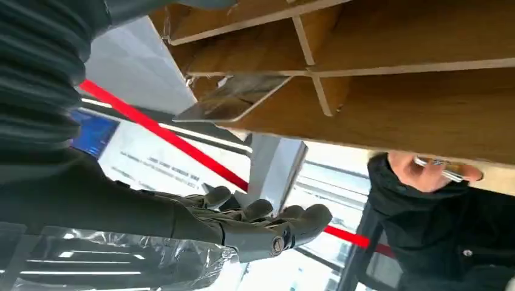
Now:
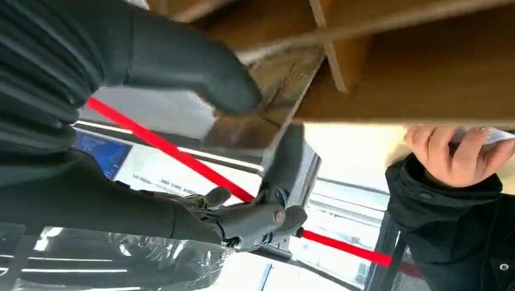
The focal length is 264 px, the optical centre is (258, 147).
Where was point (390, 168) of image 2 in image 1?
[371, 160]
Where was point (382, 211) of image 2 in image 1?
[365, 195]
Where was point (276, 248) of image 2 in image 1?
hidden
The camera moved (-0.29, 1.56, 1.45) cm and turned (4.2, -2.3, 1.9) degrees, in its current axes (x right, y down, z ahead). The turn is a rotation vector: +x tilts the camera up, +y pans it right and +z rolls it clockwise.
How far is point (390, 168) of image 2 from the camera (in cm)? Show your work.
In image 1: (371, 160)
Lens distortion: small
Corrected for the turn = (371, 160) rotated by (-4.2, 2.3, -1.9) degrees = (385, 176)
Shift in y = 176 − 168 = 8 px, too small to triangulate
Depth ≈ 48.3 cm
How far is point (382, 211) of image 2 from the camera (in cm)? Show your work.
In image 1: (365, 195)
Lens distortion: small
Corrected for the turn = (365, 195) rotated by (-4.2, 2.3, -1.9) degrees = (381, 212)
Shift in x = 381 − 382 = -1 px, too small to triangulate
Depth ≈ 335.0 cm
